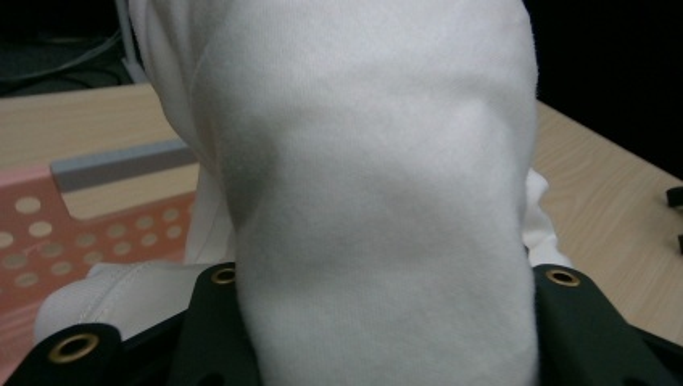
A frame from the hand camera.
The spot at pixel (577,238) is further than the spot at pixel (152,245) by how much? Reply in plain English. The gap is 0.127 metres.
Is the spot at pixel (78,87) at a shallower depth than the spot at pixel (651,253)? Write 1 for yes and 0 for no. 0
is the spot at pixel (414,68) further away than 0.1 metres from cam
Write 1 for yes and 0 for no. 0
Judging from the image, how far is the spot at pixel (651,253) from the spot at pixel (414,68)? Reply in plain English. They're about 0.433 metres apart.
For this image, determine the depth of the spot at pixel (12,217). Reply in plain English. Somewhere near 0.164 metres.
